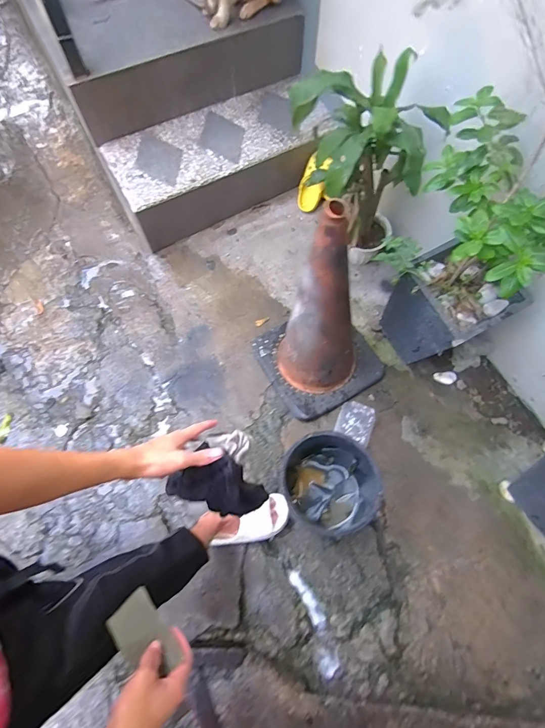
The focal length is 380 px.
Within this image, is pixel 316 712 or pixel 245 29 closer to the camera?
pixel 316 712

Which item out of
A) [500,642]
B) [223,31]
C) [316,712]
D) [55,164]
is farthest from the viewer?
[55,164]

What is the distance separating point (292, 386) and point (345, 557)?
0.583 meters

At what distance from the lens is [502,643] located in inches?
43.56

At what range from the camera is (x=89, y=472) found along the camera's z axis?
0.435 m

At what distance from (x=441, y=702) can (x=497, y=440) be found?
793 millimetres

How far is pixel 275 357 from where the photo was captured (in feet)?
4.779

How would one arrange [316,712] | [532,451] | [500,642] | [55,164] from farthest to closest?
1. [55,164]
2. [532,451]
3. [500,642]
4. [316,712]

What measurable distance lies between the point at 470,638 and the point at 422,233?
6.350 feet

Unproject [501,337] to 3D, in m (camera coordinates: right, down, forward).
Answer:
(0.818, -0.093, 1.344)

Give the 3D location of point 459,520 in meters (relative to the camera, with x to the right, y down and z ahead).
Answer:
(0.615, 0.513, 1.240)

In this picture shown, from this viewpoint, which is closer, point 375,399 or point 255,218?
point 375,399

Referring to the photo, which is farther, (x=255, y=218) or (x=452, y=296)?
(x=255, y=218)

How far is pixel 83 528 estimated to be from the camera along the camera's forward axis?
4.137ft

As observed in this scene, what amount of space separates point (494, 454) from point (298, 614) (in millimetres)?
834

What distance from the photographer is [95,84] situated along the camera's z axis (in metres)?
1.407

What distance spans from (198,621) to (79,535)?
50.0 centimetres

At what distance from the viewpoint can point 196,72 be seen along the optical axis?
5.026 ft

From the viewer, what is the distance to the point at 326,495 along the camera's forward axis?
1.216 m

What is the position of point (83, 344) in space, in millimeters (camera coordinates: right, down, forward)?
(-784, -81, 1564)

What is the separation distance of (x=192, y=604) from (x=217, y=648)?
0.418 ft

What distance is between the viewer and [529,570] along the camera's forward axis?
116.6 cm

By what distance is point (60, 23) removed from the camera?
122.3 cm
